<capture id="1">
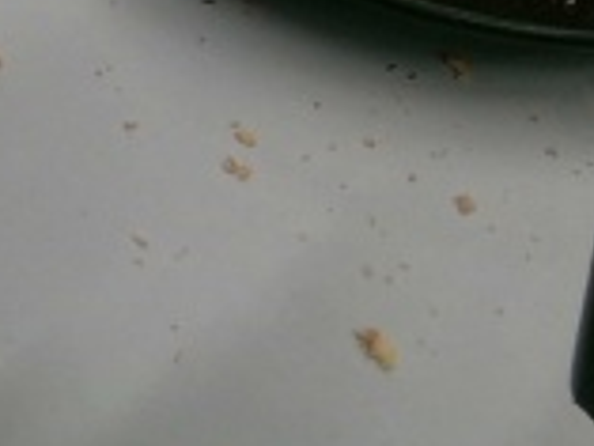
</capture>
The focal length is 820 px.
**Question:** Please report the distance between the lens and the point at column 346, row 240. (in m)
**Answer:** 0.154 metres.

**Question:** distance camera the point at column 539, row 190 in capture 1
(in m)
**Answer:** 0.171 metres.

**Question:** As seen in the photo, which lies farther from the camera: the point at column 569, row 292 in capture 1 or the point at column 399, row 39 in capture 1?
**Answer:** The point at column 399, row 39 in capture 1.

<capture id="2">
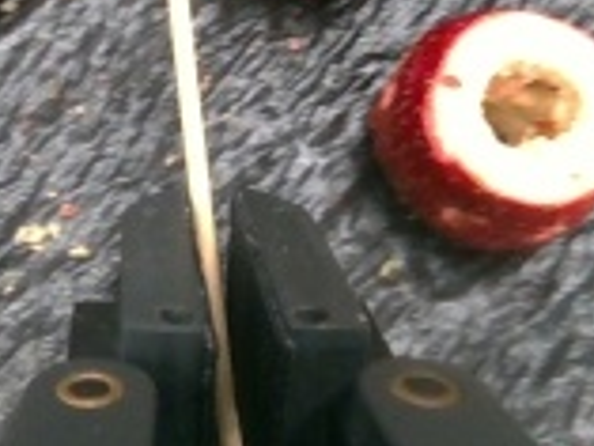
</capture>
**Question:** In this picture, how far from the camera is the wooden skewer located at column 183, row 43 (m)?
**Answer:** 0.121 metres.

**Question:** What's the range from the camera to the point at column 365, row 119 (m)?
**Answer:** 0.127 metres.

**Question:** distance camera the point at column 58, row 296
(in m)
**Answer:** 0.110 metres.

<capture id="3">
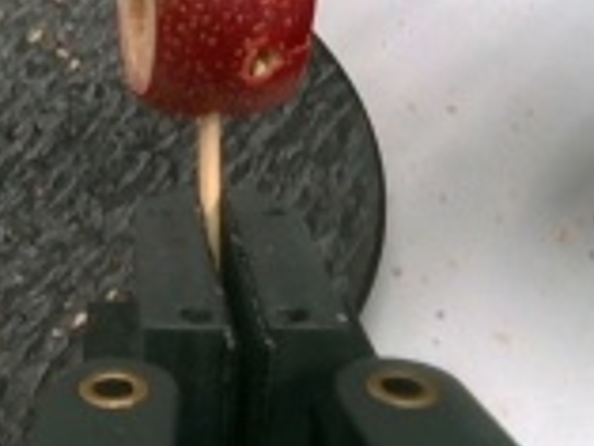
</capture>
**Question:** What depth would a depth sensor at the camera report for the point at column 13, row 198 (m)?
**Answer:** 0.191 metres.

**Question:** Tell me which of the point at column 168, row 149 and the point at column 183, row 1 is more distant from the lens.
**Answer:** The point at column 168, row 149.

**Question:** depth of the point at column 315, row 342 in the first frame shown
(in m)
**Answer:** 0.141 metres.

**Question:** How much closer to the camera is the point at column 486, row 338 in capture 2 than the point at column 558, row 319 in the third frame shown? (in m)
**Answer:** 0.103 metres.

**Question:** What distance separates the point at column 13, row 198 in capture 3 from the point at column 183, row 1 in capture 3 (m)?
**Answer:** 0.125 metres.

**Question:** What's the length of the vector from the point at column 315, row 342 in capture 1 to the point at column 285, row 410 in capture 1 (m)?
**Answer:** 0.013 metres.

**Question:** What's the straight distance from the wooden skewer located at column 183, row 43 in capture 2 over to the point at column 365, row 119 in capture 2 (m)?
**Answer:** 0.029 metres.

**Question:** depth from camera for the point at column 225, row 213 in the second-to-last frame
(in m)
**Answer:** 0.111 metres.

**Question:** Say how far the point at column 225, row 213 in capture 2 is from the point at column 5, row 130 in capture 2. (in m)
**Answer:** 0.034 metres.

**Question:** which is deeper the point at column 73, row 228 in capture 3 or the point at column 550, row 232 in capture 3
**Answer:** The point at column 550, row 232 in capture 3.

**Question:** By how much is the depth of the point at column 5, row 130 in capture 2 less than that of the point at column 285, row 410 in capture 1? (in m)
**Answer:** 0.020 metres.

